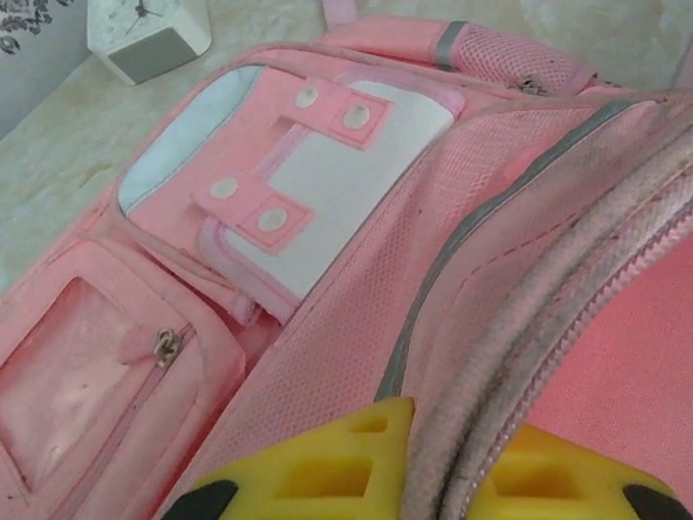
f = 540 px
Question: Horizontal alignment with the student bag near 312,185 requires moving which way, left or right?
Answer: left

Question: Distance from the jaw tips to the student bag near 312,185 along the approach axis? Round it.
Answer: about 15 centimetres

